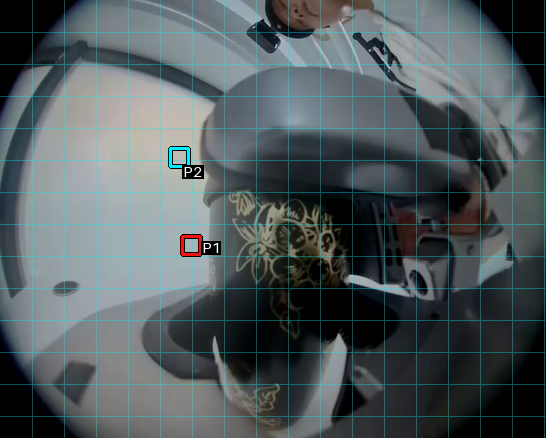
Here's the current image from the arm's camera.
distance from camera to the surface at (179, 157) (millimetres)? 560 mm
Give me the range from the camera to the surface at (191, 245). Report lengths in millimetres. 643 mm
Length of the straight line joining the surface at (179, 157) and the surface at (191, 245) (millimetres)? 496 mm
